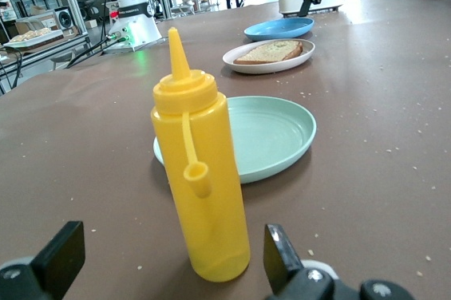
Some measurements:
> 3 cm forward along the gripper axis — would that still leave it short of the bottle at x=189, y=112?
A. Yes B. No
B. No
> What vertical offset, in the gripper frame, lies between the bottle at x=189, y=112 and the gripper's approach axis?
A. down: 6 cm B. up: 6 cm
B. up: 6 cm
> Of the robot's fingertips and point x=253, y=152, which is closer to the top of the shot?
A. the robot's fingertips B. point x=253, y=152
B. point x=253, y=152
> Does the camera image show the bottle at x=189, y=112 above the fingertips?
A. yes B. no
A. yes
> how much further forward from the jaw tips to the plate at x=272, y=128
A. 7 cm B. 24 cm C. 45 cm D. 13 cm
B. 24 cm
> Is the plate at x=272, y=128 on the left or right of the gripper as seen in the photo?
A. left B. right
B. right
